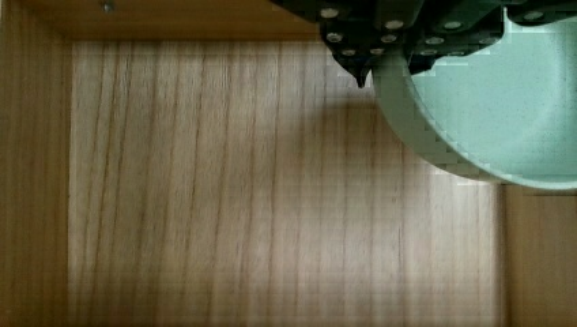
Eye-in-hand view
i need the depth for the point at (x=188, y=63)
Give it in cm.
32.8 centimetres.
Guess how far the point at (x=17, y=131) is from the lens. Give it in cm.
25.6 centimetres.
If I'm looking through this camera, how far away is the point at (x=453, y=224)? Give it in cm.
32.4 centimetres.
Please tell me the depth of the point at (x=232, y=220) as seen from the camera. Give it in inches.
12.7 inches.
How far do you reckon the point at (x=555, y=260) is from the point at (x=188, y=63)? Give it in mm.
293 millimetres.
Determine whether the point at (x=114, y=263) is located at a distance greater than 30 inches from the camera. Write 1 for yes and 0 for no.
0
